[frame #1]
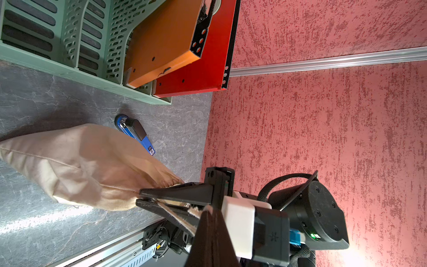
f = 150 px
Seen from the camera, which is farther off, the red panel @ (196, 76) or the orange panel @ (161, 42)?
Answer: red panel
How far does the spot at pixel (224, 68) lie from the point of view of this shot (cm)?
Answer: 29
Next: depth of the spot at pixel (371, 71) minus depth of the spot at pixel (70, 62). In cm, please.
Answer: 36
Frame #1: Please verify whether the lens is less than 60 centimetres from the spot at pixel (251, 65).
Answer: No.
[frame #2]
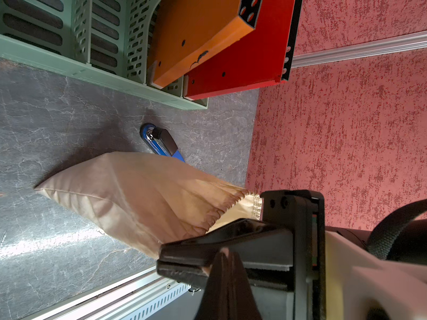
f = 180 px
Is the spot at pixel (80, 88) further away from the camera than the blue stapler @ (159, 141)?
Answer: No.
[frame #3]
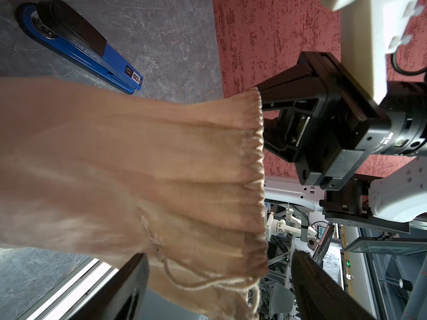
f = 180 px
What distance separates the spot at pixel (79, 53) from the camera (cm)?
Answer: 26
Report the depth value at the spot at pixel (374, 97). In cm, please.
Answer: 11
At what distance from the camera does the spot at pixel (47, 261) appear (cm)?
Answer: 26
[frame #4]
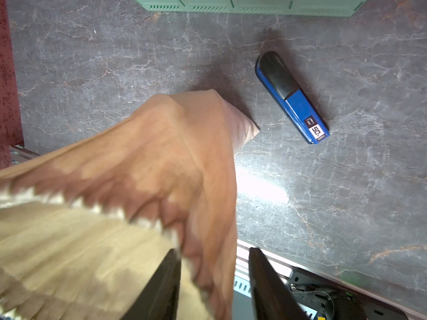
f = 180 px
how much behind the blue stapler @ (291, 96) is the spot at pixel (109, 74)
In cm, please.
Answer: 12
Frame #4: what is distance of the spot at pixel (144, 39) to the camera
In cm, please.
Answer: 33
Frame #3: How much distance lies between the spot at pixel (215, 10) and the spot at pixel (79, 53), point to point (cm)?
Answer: 56
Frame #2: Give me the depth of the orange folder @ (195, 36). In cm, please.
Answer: 21
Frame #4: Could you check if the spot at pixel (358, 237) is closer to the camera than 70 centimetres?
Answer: Yes.
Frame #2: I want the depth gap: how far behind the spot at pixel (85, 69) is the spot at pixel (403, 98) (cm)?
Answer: 28
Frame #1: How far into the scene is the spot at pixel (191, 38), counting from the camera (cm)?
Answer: 19
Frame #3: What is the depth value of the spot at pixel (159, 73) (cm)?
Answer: 41
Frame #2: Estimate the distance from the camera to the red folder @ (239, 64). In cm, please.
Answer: 28
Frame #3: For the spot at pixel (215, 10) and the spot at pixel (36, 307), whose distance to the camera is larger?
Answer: spot at pixel (215, 10)
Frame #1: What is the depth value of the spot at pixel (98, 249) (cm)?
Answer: 40
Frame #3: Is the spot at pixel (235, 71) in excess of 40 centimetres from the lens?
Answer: Yes.
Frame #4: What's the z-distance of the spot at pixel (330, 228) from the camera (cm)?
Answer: 33
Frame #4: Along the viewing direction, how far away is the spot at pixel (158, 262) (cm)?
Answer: 13
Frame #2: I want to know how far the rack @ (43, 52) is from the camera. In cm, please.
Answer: 22
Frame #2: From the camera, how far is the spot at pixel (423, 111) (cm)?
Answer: 51
